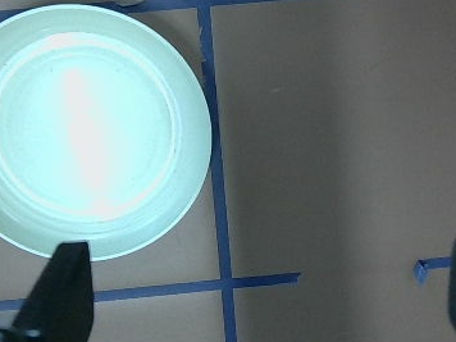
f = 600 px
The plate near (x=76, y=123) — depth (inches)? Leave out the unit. 18.0
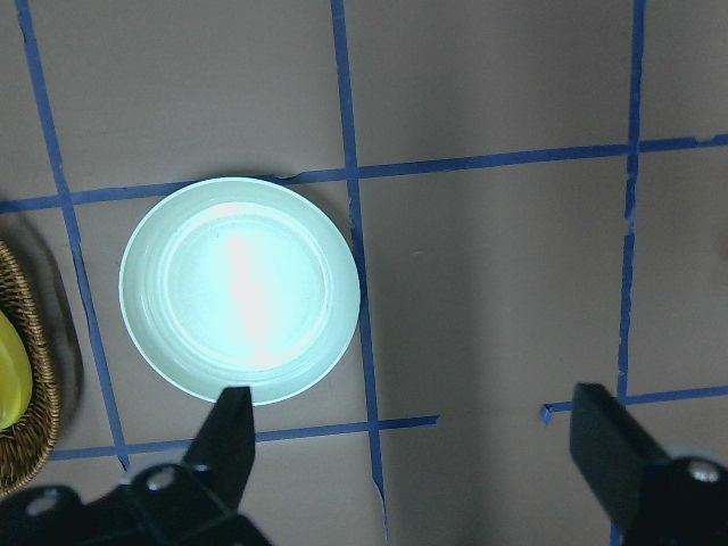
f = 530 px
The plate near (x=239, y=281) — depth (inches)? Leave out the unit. 18.0
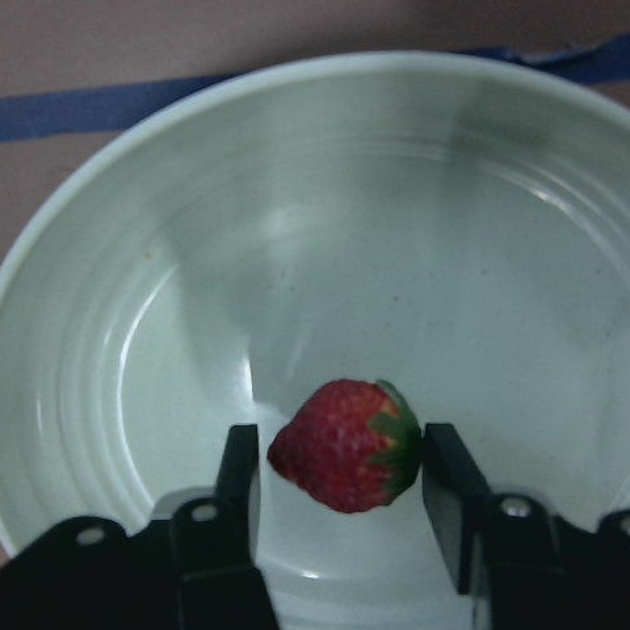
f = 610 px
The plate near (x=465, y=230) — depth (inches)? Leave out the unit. 5.5
